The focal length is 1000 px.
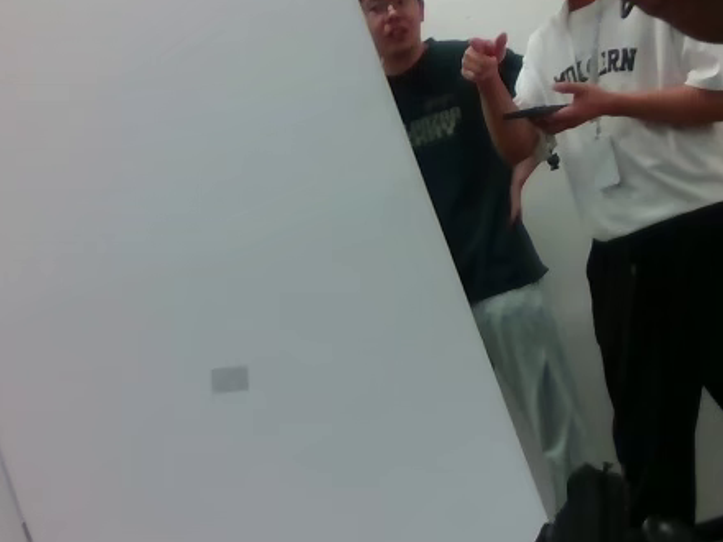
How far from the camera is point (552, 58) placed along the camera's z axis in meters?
1.88

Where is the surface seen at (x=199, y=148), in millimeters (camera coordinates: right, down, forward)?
(-129, -98, 793)

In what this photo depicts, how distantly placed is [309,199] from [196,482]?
0.810 feet

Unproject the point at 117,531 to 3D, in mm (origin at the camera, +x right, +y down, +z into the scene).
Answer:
(-199, 212, 815)

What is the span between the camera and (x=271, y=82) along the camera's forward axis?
0.79m

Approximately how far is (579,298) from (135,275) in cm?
162.8

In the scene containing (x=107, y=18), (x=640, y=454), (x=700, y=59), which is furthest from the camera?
(x=640, y=454)

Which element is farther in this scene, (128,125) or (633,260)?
(633,260)

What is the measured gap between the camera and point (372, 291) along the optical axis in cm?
79.4

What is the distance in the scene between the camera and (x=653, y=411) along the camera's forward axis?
1995 mm

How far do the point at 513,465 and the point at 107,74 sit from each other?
447 millimetres

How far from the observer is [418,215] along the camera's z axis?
0.79 meters

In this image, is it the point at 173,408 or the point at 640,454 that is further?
the point at 640,454

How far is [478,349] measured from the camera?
79.4cm

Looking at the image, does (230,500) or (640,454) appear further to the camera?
(640,454)

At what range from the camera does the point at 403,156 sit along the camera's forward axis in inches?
31.03

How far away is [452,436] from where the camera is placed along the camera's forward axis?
79.8 cm

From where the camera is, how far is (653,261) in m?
1.94

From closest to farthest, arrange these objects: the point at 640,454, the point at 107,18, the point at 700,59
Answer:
the point at 107,18 → the point at 700,59 → the point at 640,454

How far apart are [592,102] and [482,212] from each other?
1.217 ft

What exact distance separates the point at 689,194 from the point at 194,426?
126.1 centimetres

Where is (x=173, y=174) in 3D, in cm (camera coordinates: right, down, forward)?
(-15.1, -7.7, 79.6)

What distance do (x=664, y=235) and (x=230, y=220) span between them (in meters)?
1.31
